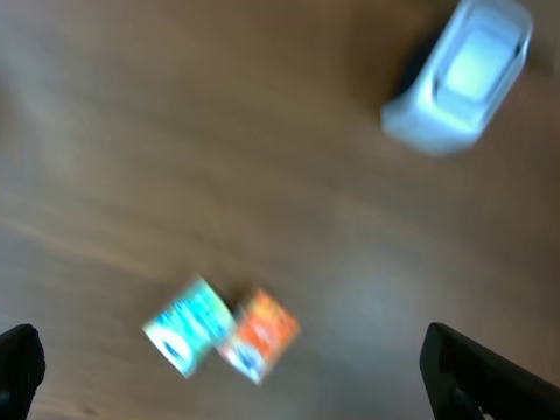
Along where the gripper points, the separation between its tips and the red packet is 8 in.
